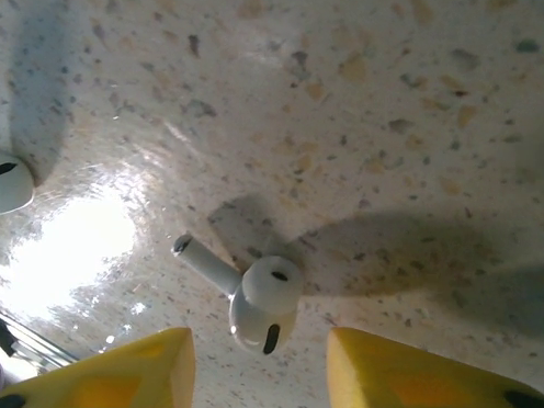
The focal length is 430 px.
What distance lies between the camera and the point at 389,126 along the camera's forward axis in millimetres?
61

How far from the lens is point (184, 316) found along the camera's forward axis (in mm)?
141

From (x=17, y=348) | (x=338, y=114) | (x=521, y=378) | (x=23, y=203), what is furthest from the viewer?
(x=17, y=348)

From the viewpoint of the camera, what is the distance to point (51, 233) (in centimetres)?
14.7

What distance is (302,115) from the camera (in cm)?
6.6

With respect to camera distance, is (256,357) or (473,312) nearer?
(473,312)

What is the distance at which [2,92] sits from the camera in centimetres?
10.0

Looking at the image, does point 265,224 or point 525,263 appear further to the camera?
point 265,224

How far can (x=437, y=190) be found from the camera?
2.53 inches

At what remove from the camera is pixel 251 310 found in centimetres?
9.2

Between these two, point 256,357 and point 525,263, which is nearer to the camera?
point 525,263

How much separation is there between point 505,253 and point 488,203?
0.010m

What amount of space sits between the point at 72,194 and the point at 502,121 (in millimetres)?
107

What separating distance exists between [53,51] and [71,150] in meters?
0.029

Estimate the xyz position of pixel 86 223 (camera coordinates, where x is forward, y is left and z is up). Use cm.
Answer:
(12.8, 5.6, -0.6)

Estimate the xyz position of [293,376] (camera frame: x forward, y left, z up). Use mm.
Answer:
(133, -6, -53)

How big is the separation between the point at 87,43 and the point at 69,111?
0.022m

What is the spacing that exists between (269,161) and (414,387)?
0.045 metres

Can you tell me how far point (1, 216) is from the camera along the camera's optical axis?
0.158m

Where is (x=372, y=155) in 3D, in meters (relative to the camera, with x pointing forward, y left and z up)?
(0.065, -0.015, 0.007)

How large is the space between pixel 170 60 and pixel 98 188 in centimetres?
5.3

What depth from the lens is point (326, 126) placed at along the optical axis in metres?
0.065

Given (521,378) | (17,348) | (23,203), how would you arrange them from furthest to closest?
1. (17,348)
2. (23,203)
3. (521,378)
